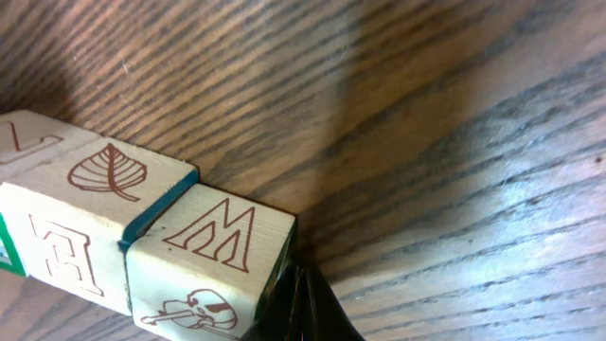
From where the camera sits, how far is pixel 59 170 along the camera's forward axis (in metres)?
0.074

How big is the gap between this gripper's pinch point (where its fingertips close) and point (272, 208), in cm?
2.6

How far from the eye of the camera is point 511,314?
84 millimetres

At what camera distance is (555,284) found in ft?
0.251

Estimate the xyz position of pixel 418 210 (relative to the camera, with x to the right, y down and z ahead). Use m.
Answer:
(0.029, 0.010, 0.076)

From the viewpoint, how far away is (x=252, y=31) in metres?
0.066

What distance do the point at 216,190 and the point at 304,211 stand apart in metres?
0.025

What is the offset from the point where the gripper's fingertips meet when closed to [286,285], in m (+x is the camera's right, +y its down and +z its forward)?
(-0.003, -0.006, -0.018)

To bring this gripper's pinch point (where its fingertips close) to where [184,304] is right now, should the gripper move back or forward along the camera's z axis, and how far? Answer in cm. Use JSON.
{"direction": "back", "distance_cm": 2.5}

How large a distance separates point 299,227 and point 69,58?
7.7 centimetres

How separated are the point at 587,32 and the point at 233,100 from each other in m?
0.069

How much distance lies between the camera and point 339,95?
0.068m

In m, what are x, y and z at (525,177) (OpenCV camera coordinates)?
(0.049, 0.002, 0.066)

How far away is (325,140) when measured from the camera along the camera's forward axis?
0.241ft

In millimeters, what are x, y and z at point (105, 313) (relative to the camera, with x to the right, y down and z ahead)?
(-91, 67, 142)

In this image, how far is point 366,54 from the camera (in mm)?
62

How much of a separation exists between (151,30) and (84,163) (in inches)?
1.48

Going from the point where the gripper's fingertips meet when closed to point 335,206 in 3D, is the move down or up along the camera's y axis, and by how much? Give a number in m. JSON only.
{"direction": "up", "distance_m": 0.025}

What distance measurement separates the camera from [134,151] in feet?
0.282

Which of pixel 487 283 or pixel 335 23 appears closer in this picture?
pixel 335 23

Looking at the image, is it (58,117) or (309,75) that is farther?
(58,117)

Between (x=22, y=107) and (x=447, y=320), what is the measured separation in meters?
0.144

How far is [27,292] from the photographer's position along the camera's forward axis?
0.152m

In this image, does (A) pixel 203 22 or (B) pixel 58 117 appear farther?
(B) pixel 58 117

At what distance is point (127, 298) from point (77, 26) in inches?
2.70
